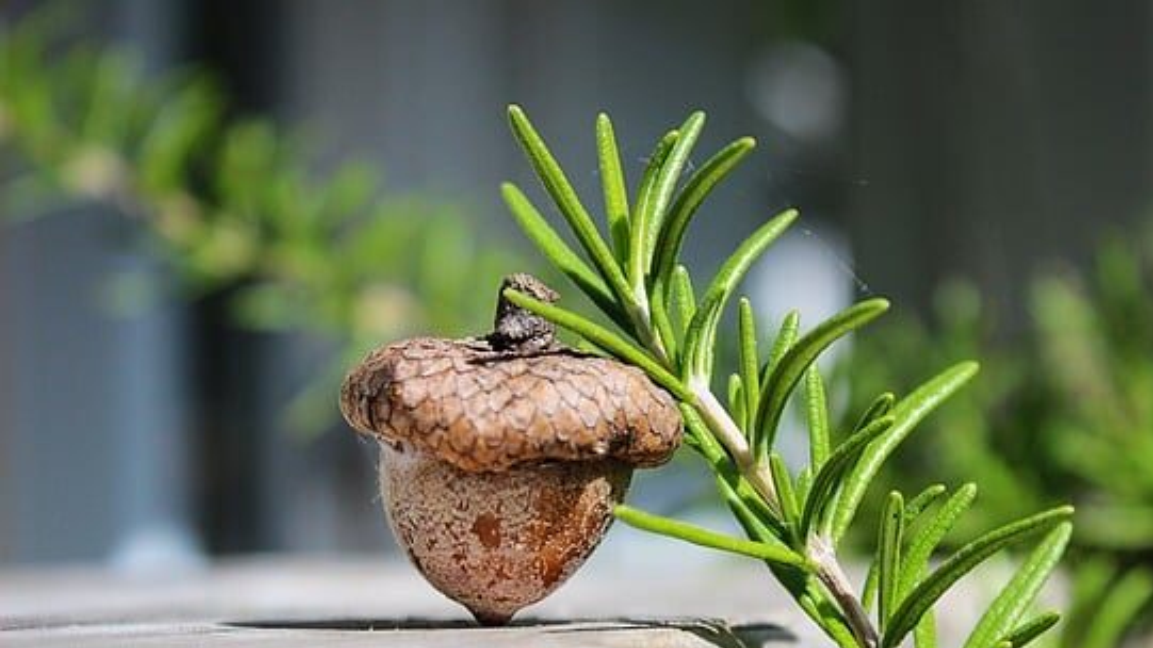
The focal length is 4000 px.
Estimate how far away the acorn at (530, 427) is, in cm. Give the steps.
Opposite edges: (371, 351), (595, 551)
Physical span ≈ 1.8 cm
Apparent span = sqrt((595 - 371)^2 + (551 - 351)^2) = 300 px
Distance = focal length * physical span / apparent span = 4000 * 1.8 / 300 = 24.0 cm
